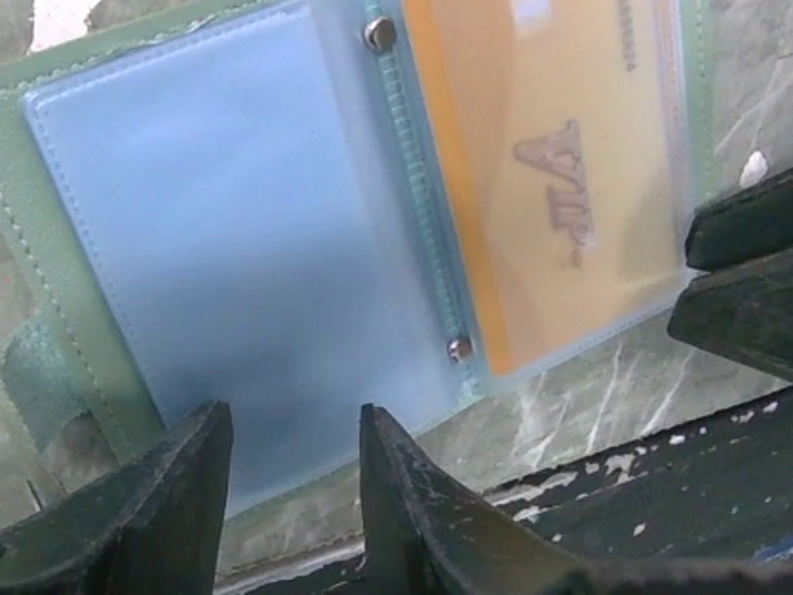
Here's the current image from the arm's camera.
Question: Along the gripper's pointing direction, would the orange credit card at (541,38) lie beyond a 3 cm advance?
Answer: yep

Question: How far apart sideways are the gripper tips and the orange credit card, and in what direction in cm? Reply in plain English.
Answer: Relative to the jaws, the side-to-side position of the orange credit card is 4.3 cm right.

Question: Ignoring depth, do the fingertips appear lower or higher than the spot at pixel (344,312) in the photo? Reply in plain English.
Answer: The fingertips are lower in the photo.

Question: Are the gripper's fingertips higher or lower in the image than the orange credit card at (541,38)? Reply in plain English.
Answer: In the image, the gripper's fingertips appear lower than the orange credit card at (541,38).

